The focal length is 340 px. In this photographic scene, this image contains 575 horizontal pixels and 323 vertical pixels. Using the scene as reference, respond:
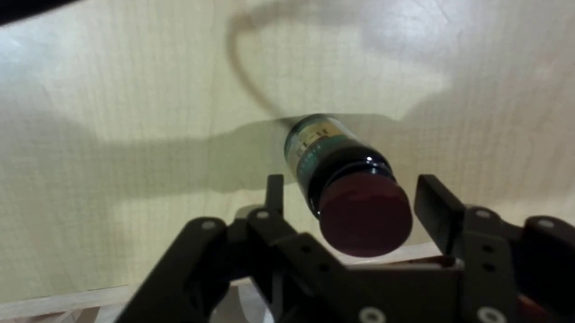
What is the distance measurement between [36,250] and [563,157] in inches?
15.88

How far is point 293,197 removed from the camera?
0.802ft

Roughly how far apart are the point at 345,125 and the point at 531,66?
0.470 feet

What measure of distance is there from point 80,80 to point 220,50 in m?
0.080

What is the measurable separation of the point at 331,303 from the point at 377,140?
18.1 centimetres

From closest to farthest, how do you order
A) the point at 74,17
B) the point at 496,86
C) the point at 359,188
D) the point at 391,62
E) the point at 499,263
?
the point at 499,263, the point at 359,188, the point at 74,17, the point at 391,62, the point at 496,86

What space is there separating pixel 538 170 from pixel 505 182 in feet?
0.102

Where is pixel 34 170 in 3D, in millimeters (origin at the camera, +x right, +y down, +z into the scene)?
(-152, 5, 204)

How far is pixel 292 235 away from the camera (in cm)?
10.3

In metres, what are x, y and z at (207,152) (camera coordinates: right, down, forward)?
(-0.052, -0.006, 0.220)

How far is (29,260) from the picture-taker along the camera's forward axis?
8.85 inches

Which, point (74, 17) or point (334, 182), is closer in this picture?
point (334, 182)

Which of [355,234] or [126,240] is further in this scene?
[126,240]

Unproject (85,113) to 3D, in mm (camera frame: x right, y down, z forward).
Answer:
(-118, -28, 197)

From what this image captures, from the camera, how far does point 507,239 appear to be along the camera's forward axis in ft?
0.374

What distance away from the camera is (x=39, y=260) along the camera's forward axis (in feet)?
0.741

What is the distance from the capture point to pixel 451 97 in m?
0.237

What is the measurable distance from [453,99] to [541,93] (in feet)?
0.242

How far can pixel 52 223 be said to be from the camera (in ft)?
0.716

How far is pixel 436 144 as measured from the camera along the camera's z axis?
0.818ft

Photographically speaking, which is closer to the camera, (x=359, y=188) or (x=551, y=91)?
(x=359, y=188)

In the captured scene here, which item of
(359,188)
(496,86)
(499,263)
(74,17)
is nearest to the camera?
(499,263)

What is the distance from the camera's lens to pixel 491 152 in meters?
0.262
